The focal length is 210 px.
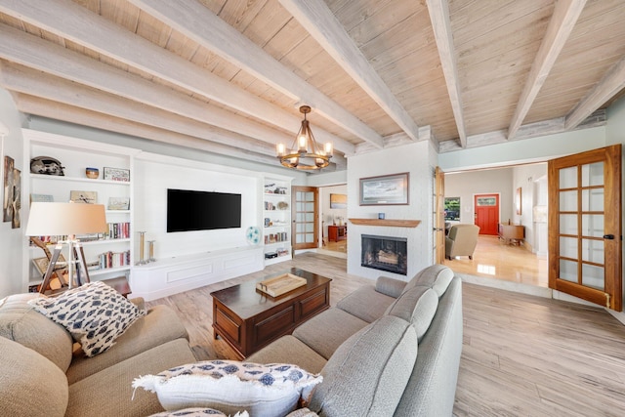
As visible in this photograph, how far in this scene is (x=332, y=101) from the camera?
244 centimetres

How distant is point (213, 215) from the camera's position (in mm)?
4055

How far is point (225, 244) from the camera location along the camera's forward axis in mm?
4336

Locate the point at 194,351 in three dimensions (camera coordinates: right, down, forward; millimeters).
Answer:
(-1056, 1280, 1902)

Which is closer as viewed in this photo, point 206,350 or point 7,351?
point 7,351

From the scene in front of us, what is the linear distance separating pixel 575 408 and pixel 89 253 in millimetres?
5008

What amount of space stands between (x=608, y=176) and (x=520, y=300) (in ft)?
5.84

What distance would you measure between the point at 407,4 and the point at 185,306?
12.3 feet

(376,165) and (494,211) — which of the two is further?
(494,211)

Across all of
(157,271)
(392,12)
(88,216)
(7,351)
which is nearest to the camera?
(7,351)

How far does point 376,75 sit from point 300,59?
28.1 inches

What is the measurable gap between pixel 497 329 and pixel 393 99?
8.86ft

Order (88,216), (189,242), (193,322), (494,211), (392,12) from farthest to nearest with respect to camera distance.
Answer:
(494,211) > (189,242) > (193,322) > (88,216) > (392,12)

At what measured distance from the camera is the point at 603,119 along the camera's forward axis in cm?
268

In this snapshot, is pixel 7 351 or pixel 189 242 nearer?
pixel 7 351

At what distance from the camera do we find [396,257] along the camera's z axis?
3643 mm

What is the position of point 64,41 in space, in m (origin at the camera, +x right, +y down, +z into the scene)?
(-1.81, -1.22, 1.55)

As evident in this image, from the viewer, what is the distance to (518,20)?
142 centimetres

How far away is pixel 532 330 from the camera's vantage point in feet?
7.26

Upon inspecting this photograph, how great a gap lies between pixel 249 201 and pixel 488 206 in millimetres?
9082

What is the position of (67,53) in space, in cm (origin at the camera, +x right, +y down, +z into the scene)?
(-186, -118, 161)

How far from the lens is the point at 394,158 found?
364 centimetres

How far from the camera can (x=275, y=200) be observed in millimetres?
5477
